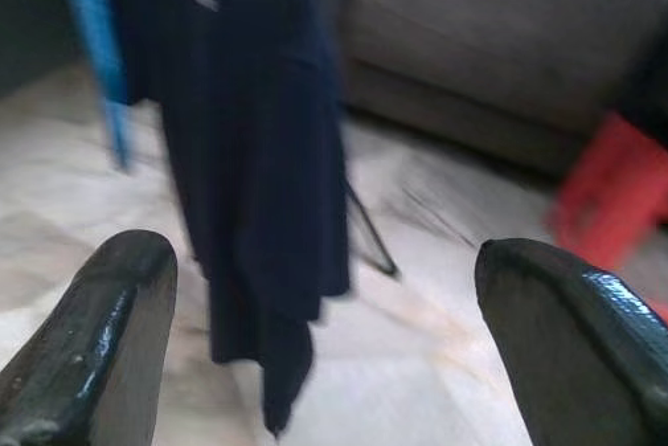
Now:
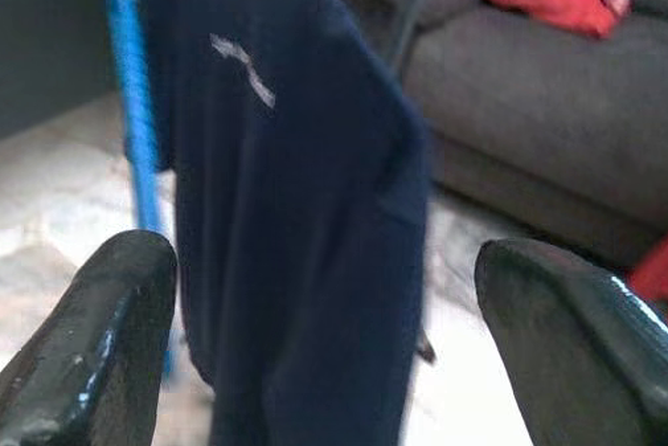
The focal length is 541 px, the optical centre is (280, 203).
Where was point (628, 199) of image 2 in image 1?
[560, 111]
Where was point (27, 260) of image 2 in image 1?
[10, 227]
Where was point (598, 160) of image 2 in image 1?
[530, 78]
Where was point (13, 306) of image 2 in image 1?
[2, 268]
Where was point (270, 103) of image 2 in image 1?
[214, 8]
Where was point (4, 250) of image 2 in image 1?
out of view
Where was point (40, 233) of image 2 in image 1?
[20, 202]
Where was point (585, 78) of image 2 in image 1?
[512, 4]
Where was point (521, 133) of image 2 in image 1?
[460, 61]
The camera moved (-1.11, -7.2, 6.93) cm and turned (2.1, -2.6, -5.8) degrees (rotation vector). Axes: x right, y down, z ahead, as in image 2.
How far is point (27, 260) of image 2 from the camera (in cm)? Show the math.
Same point in image 1: (10, 227)
Lens distortion: small
Corrected for the turn = (10, 227) rotated by (-2.1, 2.6, 5.8) degrees = (38, 220)
Shift in y = 220 - 260 = -40 px
Pixels from centre = 220 - 203 = 17 px
Depth = (focal length * move down - pixels from centre * move ahead) / shift = (541 * (-7.2) - 17 * 6.93) / (-40) = (-3895.2 - 117.81) / (-40) = -4013.01 / (-40) = 100.3 cm
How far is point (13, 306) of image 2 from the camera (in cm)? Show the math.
Same point in image 1: (2, 268)
Lens distortion: small
Corrected for the turn = (2, 268) rotated by (-2.1, 2.6, 5.8) degrees = (25, 260)
Shift in y = 260 - 306 = -46 px
Pixels from centre = 260 - 203 = 57 px
Depth = (focal length * move down - pixels from centre * move ahead) / shift = (541 * (-7.2) - 57 * 6.93) / (-46) = (-3895.2 - 395.01) / (-46) = -4290.21 / (-46) = 93.3 cm
